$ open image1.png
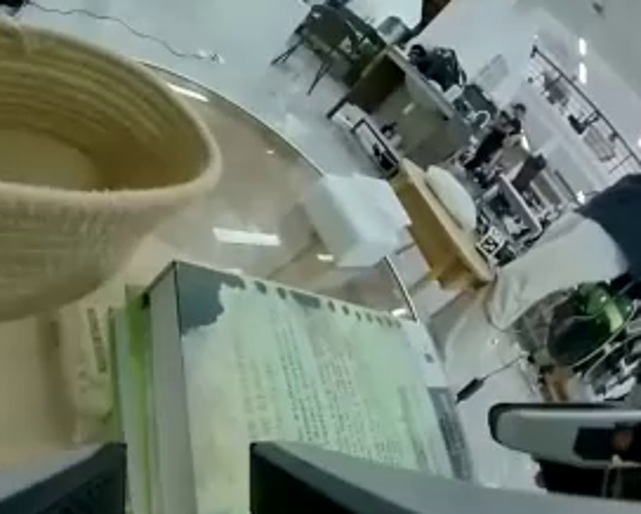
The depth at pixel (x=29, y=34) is 0.13 m.
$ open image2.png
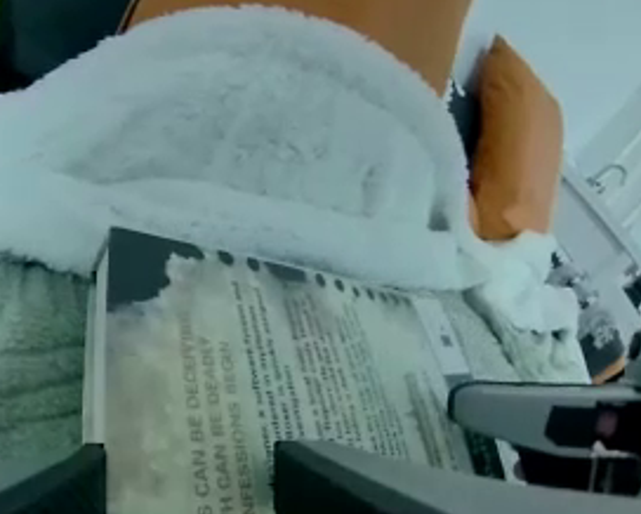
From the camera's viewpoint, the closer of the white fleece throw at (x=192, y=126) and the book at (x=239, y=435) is the book.
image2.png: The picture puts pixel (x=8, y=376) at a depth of 0.10 m.
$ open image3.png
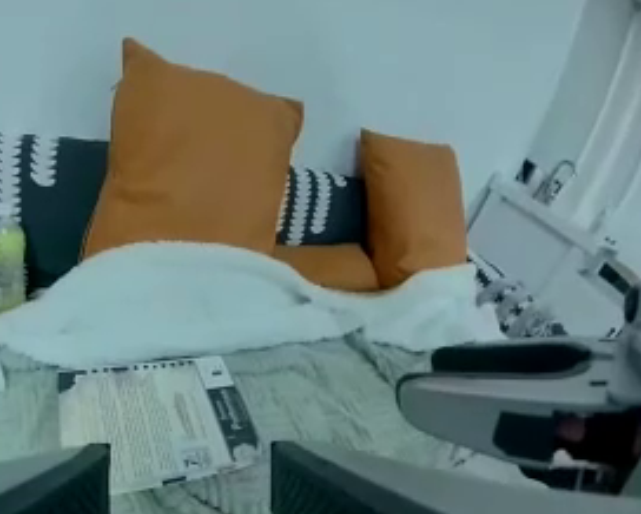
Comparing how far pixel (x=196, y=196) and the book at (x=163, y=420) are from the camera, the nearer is the book at (x=163, y=420).
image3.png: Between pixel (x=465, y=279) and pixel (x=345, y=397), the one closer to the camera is pixel (x=345, y=397).
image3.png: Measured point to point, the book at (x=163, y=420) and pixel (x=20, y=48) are 0.65 m apart.
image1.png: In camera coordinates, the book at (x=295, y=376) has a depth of 0.17 m.
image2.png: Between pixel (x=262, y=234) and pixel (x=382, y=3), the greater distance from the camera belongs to pixel (x=382, y=3).
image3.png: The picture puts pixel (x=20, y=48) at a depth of 0.41 m.
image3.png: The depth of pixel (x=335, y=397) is 0.62 m.
